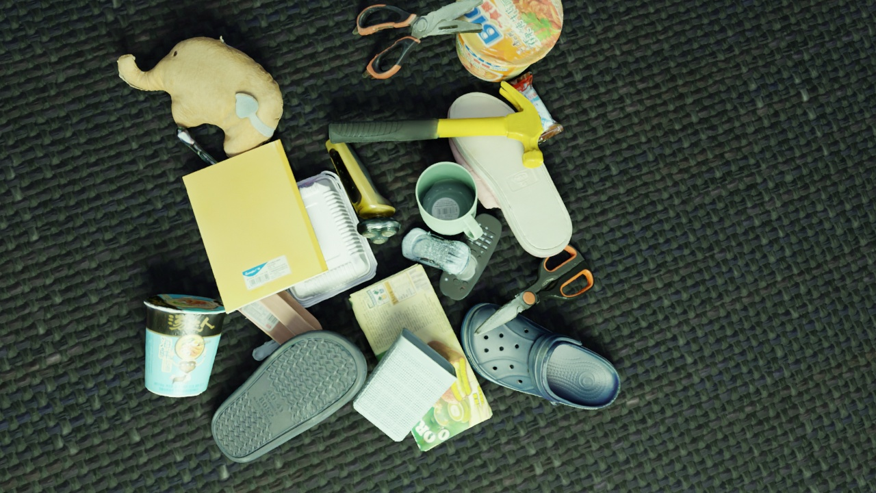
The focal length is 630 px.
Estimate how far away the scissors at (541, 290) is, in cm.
89.7
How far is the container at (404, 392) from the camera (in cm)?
81.4
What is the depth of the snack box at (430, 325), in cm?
89.2
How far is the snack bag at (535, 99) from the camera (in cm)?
95.1
